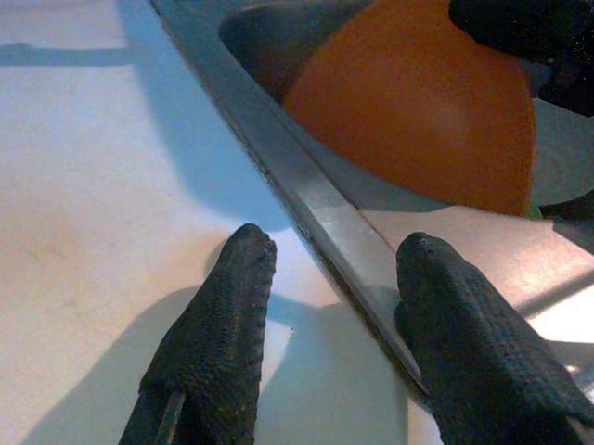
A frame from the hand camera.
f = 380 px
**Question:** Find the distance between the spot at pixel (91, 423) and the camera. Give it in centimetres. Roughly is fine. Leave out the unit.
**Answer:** 9

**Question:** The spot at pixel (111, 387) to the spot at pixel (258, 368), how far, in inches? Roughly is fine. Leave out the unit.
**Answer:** 2

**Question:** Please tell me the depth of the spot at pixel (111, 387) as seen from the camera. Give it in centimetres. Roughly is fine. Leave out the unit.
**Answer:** 10

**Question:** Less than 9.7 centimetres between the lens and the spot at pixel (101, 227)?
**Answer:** no

